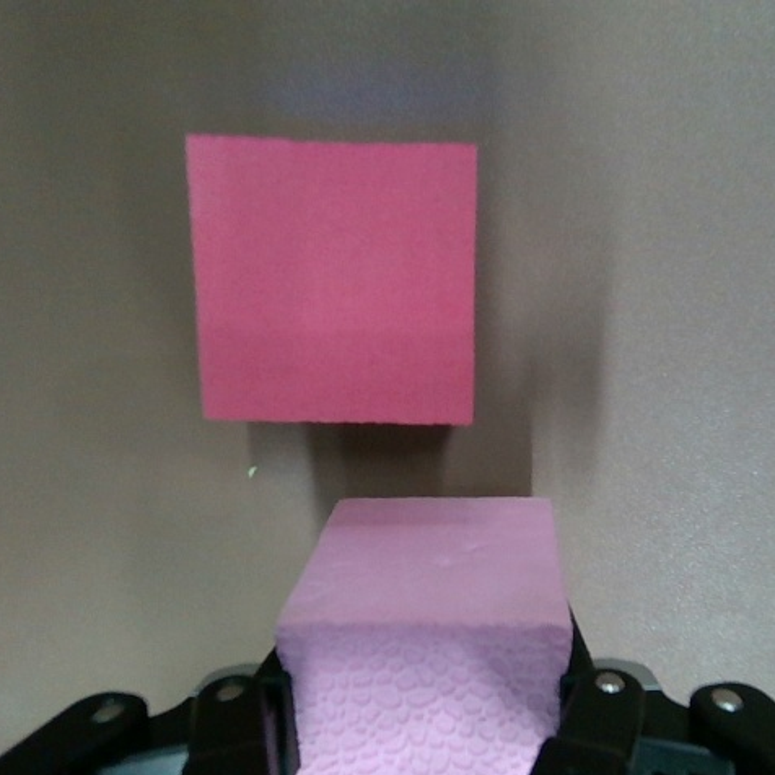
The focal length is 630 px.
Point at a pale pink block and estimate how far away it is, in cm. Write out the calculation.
Location: (427, 630)
Edges: (277, 639), (570, 639)
Apparent span = 570 - 277 = 293 px
Physical span ≈ 5.5 cm
Depth = focal length × physical span / apparent span = 630 × 5.5 / 293 = 11.8 cm
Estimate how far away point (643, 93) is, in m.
0.176
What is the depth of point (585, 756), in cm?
8.7
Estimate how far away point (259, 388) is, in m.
0.135
